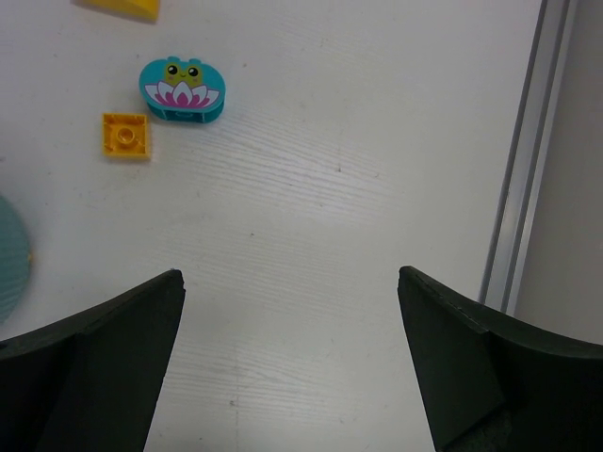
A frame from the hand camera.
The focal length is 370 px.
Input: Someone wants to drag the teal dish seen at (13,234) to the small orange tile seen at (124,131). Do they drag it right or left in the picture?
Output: Right.
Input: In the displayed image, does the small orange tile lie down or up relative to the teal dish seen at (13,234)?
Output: Up.
